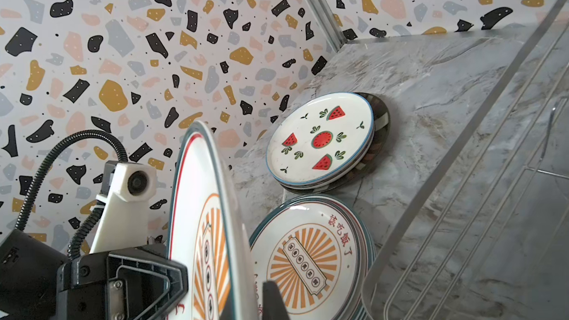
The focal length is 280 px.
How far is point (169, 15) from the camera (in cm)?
64.3
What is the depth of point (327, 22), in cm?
77.6
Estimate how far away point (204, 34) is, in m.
0.682
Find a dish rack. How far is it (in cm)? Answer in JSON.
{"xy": [510, 287], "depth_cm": 24.8}
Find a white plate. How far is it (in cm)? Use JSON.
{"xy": [319, 140], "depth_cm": 50.0}
